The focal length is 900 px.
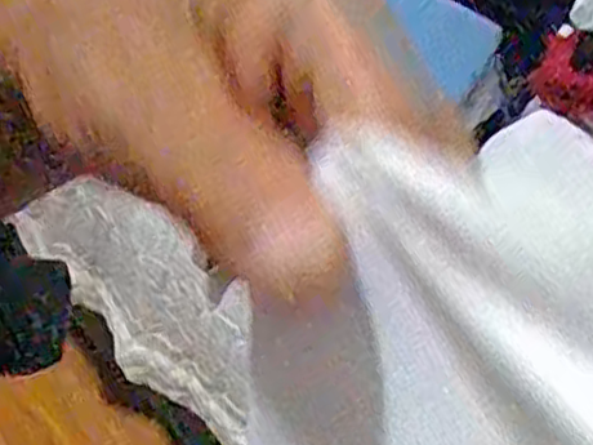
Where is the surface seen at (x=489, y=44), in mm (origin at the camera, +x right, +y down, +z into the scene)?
(173, -159, 803)

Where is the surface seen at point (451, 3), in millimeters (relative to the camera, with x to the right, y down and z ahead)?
(137, -192, 791)

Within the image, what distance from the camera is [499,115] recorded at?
0.810 meters

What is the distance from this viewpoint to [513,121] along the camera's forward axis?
2.633 feet

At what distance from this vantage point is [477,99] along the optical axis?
809 millimetres

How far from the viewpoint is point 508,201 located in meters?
0.716

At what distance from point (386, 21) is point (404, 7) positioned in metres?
0.020

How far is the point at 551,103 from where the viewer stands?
2.584 feet

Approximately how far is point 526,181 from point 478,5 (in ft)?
0.560

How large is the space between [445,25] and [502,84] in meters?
0.074

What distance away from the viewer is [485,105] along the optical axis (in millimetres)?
809

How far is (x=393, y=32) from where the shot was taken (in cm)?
79.7

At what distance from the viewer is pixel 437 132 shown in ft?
2.647

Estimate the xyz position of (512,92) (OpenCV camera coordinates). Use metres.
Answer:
(0.196, -0.118, 0.807)

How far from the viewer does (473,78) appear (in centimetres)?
80.6
